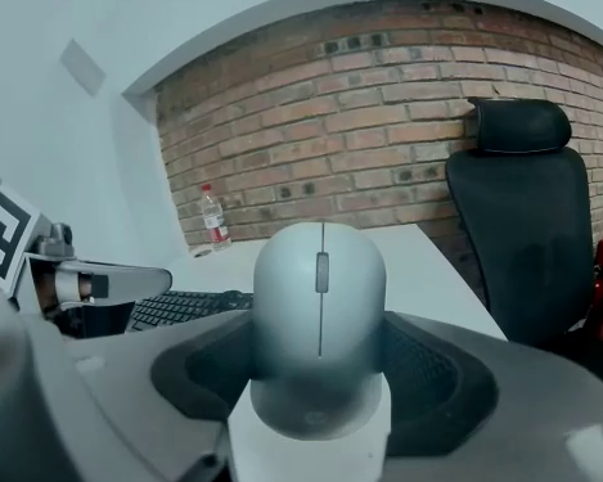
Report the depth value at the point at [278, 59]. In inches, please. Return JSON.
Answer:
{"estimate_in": 17.6}
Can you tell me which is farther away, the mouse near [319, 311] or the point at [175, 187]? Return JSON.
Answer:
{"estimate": "point at [175, 187]"}
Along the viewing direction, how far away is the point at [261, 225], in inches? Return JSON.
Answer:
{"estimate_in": 26.4}
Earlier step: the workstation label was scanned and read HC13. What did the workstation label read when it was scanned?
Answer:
It read HC13.
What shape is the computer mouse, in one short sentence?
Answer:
It is a rounded oval.
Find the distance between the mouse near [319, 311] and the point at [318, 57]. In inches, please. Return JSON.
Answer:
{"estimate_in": 25.7}
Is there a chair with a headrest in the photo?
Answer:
Yes, there is.
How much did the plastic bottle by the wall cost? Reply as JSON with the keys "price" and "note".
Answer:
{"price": null, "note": "The photo can't show what the bottle cost."}
